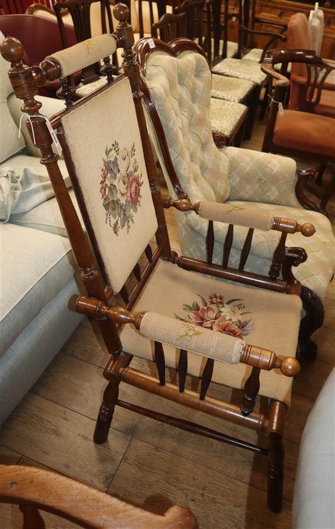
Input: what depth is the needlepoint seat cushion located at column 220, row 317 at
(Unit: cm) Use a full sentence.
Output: The needlepoint seat cushion located at column 220, row 317 sits 125 cm from the camera.
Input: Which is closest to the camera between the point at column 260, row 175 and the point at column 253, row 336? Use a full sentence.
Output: In the comparison between the point at column 260, row 175 and the point at column 253, row 336, the closer to the camera is the point at column 253, row 336.
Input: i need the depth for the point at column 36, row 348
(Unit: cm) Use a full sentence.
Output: Along the camera's viewing axis, the point at column 36, row 348 is 139 cm out.
